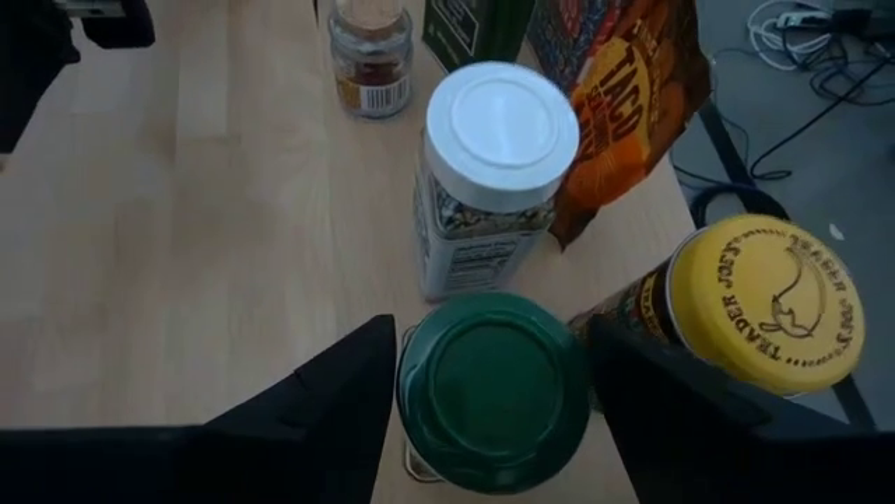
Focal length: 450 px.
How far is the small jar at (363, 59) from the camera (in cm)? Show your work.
Physical size ≈ 3.9 cm
Edges: (332, 59), (411, 59)
Apparent size = 411 - 332 = 79 px
Distance from the camera = focal length * physical size / apparent size = 450 * 3.9 / 79 = 22.2 cm
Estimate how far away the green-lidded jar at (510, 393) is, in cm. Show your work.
Physical size ≈ 3.6 cm
Edges: (396, 393), (590, 393)
Apparent size = 590 - 396 = 194 px
Distance from the camera = focal length * physical size / apparent size = 450 * 3.6 / 194 = 8.4 cm
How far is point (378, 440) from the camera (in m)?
0.086
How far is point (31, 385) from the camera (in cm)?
31.5
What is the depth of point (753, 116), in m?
1.522
